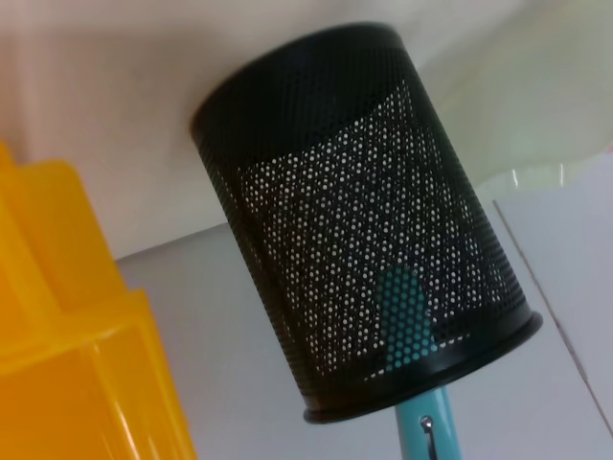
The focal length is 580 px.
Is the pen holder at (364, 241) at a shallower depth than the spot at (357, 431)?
yes
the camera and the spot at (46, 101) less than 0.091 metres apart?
no
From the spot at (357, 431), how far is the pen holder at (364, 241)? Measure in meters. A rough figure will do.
approx. 0.23 metres
